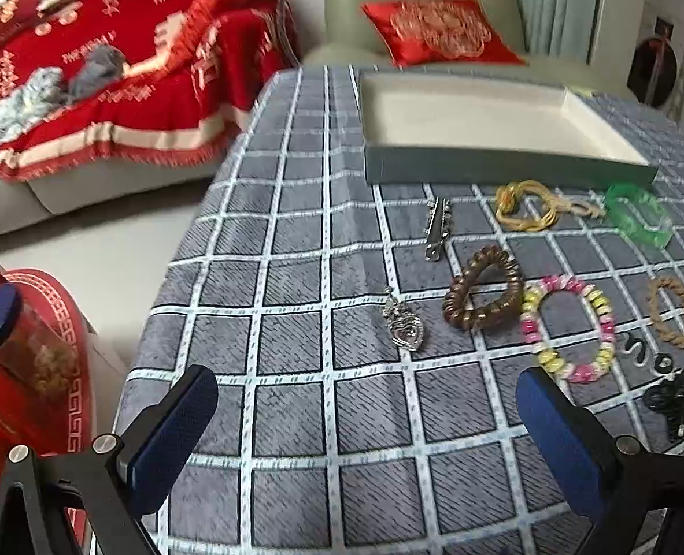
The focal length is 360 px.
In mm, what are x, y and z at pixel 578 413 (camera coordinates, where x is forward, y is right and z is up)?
(72, 60, -36)

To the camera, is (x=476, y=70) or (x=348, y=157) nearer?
(x=348, y=157)

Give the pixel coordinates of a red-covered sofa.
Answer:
(151,29)

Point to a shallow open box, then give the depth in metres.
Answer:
(488, 163), 0.250 metres

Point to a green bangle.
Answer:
(639, 215)

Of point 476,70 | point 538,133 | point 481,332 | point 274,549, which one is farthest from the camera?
point 476,70

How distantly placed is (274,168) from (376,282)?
0.153m

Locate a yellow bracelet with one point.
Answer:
(526, 206)

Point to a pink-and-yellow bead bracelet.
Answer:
(572, 327)

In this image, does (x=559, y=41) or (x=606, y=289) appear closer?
(x=606, y=289)

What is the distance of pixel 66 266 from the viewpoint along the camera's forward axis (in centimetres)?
105.0

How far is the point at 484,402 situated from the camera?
0.495ft

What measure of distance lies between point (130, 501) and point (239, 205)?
23.0 cm

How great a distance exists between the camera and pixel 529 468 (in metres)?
0.126

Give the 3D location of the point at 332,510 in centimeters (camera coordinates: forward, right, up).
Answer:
(12.6, -0.6, -9.7)

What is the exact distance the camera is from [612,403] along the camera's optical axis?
0.138 m

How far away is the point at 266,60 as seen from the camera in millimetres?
785

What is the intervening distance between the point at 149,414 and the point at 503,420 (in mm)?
143

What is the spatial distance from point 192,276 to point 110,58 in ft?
4.800

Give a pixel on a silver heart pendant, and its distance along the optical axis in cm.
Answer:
[406,327], 17.9 cm

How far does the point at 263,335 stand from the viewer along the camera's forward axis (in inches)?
7.38

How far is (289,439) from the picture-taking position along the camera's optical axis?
0.149 m

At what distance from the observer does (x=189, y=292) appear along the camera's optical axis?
0.204 metres
